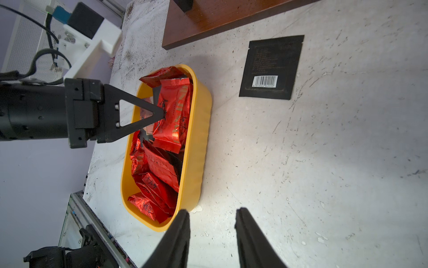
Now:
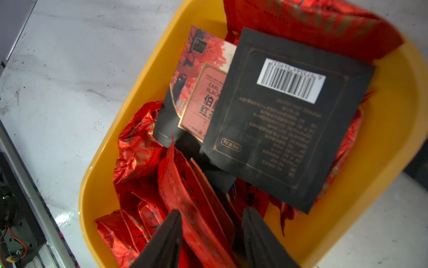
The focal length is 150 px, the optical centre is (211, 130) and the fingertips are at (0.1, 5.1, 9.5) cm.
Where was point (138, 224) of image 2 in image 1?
[143, 184]
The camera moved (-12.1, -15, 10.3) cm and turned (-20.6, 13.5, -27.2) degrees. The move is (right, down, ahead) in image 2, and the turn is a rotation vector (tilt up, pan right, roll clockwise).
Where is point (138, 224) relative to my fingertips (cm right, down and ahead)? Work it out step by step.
In image 1: (143, 184)
Lens distortion: small
With the camera's turn undone = (143, 184) rotated by (20.6, -13.5, 27.2) degrees = (90, 83)
Disparity in y = 83 - 224 = -141 px
Pixels from centre = 83 - 130 = -47 px
Depth = (focal length × move down - pixels from centre × move ahead) / disparity = (150 × (-15) - (-47) × 10.3) / (-141) = (-2250 - (-484.1)) / (-141) = -1765.9 / (-141) = 12.5 cm
Right of the camera ≈ -6.1 cm
Down from the camera ≈ 7.2 cm
From the fingertips = (right, down, depth) - fingertips = (-6.1, 7.2, 12.5) - (0.1, 5.1, 9.5) = (-6.2, 2.1, 3.0) cm
Between the fingers? no
